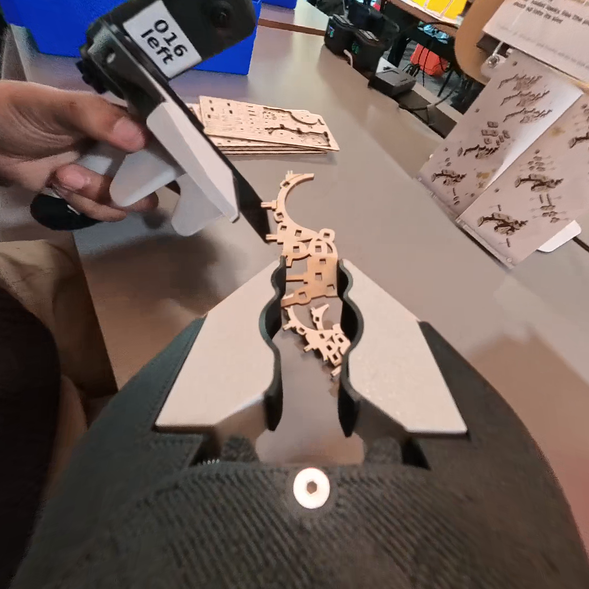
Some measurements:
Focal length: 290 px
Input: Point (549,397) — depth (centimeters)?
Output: From the lens, point (549,397) is about 23.5 cm away.
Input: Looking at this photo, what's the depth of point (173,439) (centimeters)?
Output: The z-distance from the camera to point (173,439) is 6.4 cm.
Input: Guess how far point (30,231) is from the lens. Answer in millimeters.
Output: The depth of point (30,231) is 676 mm.
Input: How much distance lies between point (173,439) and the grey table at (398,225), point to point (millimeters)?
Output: From point (173,439) to the grey table at (398,225) it is 324 mm.
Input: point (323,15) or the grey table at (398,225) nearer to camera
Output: Of point (323,15) and the grey table at (398,225), nearest the camera position is the grey table at (398,225).
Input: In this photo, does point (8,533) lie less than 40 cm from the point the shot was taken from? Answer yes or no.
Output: yes
